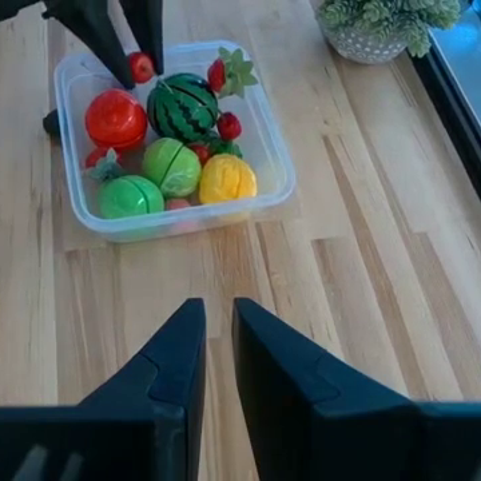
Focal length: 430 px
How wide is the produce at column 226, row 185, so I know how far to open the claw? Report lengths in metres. My estimate is 0.047 metres.
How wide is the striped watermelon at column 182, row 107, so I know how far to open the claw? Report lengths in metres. My estimate is 0.064 metres.
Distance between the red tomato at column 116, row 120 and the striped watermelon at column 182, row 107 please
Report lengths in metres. It comes to 0.066 metres.
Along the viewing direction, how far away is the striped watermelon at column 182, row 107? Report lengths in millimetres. It's roughly 379 millimetres from the lens.
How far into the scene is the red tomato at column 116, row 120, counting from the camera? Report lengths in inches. Close to 15.9 inches.
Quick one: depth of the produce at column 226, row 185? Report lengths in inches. Maybe 14.6 inches.
